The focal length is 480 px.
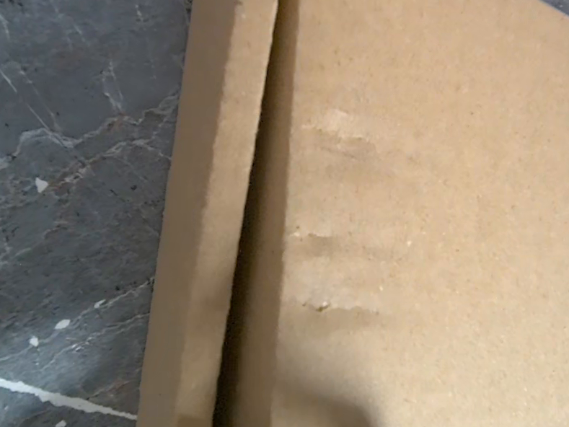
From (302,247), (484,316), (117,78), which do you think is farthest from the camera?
(117,78)

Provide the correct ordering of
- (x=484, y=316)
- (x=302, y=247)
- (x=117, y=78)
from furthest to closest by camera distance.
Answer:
(x=117, y=78)
(x=484, y=316)
(x=302, y=247)

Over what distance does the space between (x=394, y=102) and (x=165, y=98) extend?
0.068m

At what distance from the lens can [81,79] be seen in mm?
128

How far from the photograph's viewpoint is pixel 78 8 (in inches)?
4.97

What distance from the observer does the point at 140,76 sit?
0.134 meters

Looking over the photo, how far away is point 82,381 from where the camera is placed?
135 millimetres

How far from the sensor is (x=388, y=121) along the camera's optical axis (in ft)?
0.328

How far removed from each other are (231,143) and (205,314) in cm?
3.0

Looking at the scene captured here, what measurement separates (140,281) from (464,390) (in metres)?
0.089

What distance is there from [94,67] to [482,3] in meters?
0.100

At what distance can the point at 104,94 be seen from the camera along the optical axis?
0.131m

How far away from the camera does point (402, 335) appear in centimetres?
10.0

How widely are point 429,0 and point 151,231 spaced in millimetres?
92

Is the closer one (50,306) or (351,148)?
(351,148)

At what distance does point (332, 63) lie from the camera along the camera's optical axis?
3.74 inches

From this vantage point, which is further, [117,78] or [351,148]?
[117,78]

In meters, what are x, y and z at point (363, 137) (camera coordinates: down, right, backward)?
(-0.015, 0.016, -0.097)

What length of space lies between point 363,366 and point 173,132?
0.082 meters

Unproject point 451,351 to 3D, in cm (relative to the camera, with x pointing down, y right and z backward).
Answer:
(2.8, 3.7, -10.6)

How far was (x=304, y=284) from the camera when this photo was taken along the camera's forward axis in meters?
0.090

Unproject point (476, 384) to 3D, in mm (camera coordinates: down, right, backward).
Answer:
(36, 44, -110)
